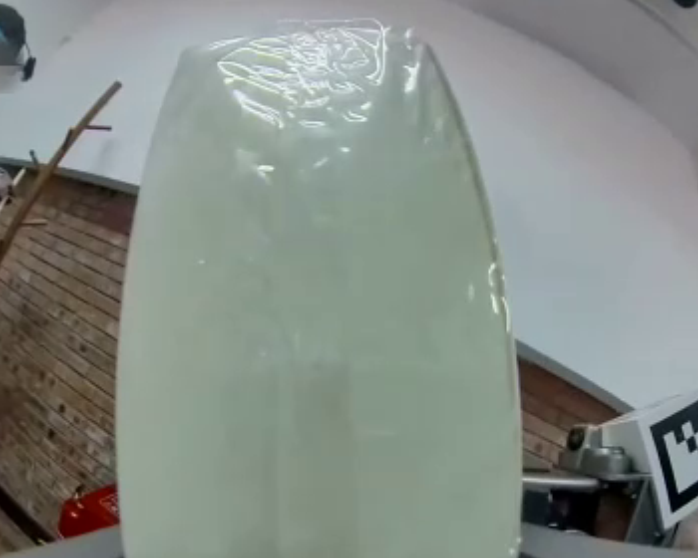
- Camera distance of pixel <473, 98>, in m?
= 1.087
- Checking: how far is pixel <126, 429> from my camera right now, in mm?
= 51
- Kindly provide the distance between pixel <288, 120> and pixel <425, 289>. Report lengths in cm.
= 6.3
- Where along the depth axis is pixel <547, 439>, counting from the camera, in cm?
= 77.9
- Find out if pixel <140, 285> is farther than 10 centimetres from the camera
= No
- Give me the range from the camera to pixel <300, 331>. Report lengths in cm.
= 6.4
